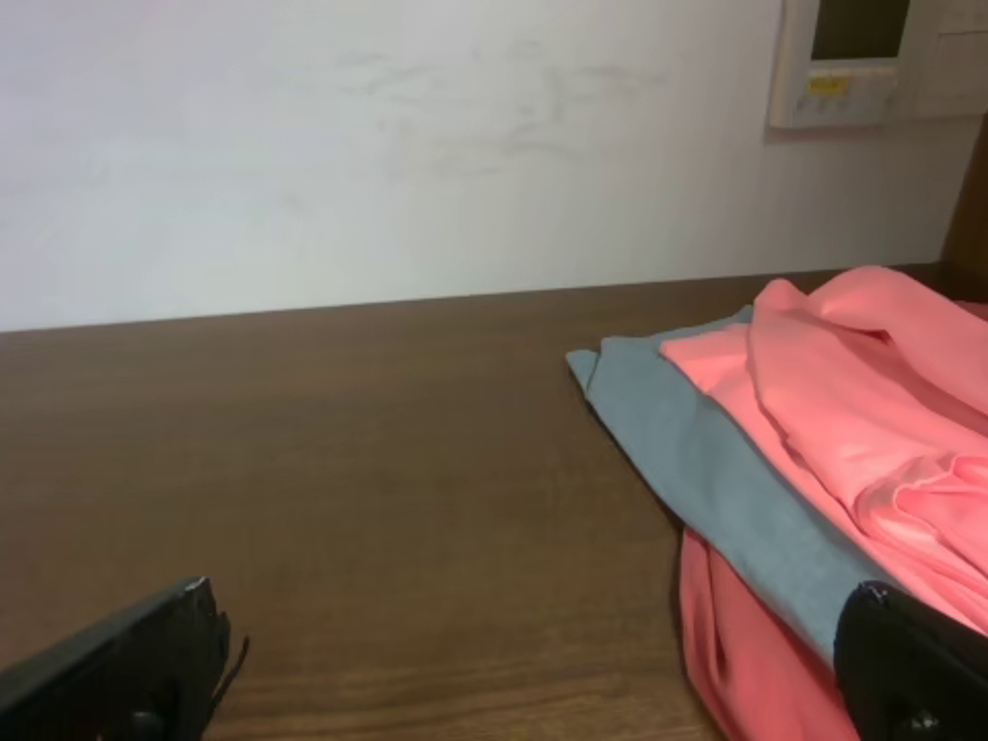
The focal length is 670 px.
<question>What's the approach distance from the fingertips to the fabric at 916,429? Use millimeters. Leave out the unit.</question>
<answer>247</answer>
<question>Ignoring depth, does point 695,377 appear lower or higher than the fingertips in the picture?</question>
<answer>higher</answer>
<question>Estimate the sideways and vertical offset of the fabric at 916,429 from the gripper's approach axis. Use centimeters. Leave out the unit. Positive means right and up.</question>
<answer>[21.1, -10.9]</answer>
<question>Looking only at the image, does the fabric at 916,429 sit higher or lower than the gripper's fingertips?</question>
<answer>higher</answer>
